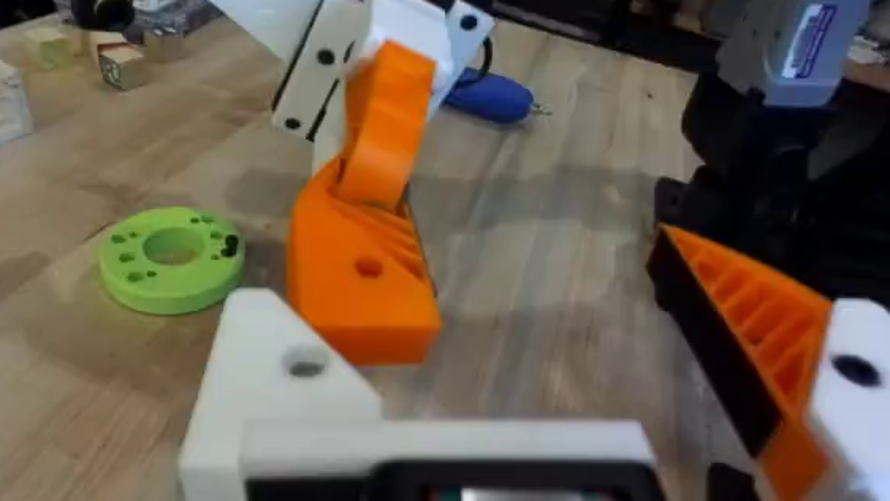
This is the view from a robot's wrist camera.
Is the breadth of the lime-green disc smaller than 7.2 in?
yes
In this picture, how far from the camera is the lime-green disc?
Approximately 15.3 in.
